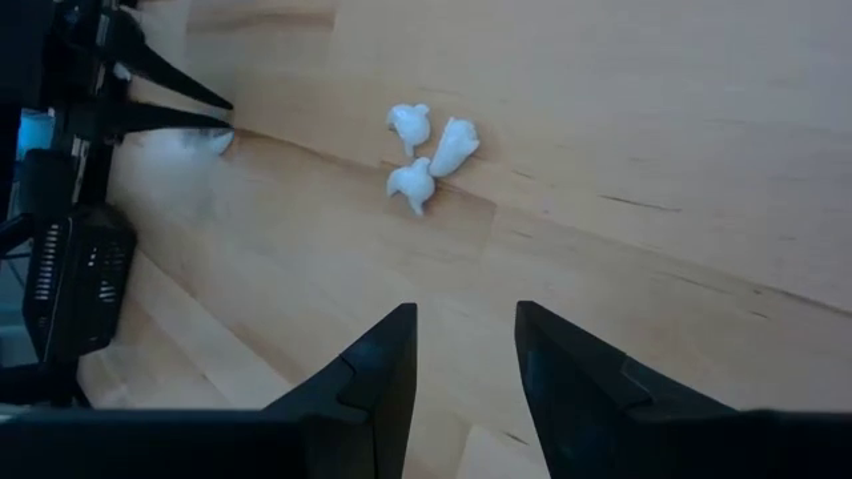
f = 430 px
Input: Figure out the three-component gripper-frame offset to the tiny white trinket near <406, 117>. [inches] Use signs: + is right and down and forward.
Output: -0.9, -1.6, 4.4
Input: Advance the TCP 8 inches along its approach direction: would it remain short of the small white trinket near <409, 180>?
Output: No
Input: What is the up/down distance the TCP must travel in the tool frame to align with the small white trinket near <409, 180> in inches? Positive means down.
Output: -0.5
Input: Left or right of the gripper: the small white trinket near <409, 180>?
Output: left
